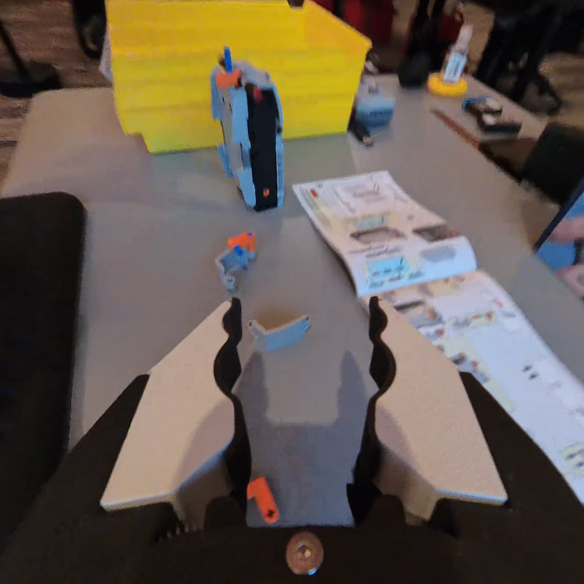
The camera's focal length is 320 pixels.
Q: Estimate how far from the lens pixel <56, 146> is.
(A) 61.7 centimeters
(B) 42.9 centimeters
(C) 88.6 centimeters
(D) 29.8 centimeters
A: B
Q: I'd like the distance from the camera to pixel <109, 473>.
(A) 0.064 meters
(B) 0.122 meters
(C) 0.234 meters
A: A
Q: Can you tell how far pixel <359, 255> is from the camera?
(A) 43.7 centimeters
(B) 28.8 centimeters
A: B
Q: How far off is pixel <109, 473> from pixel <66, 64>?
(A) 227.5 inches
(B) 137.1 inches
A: B
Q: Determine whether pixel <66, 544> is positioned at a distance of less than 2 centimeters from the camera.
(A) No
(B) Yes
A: A
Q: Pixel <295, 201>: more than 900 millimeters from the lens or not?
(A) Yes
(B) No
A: B
